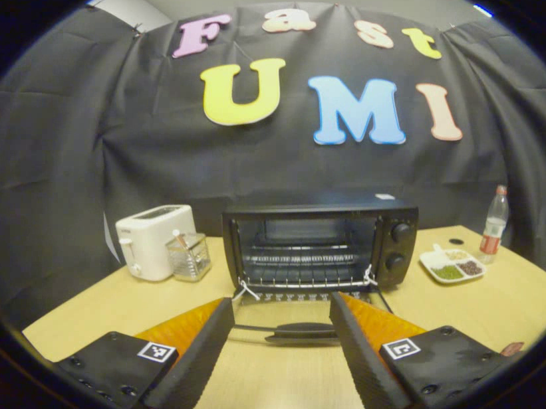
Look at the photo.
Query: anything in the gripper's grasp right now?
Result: No, it's empty
Query: At what distance from the camera does the oven door at x=289, y=321 appear?
Result: Around 13.5 inches.
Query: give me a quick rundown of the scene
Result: A light wood table holds a black toaster oven with its door open, with a white toaster and a clear container to its left. On the right are a small white divided dish of what look like beans or grains and a clear bottle with a red cap. Behind it all hangs a dark cloth with colorful letters reading "Fast UMI", and two gripper fingers with square markers reach in from the bottom.
Query: please estimate depth for the spot at x=154, y=172
Result: About 32.1 inches.
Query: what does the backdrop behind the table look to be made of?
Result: Black fabric or similar sheeting
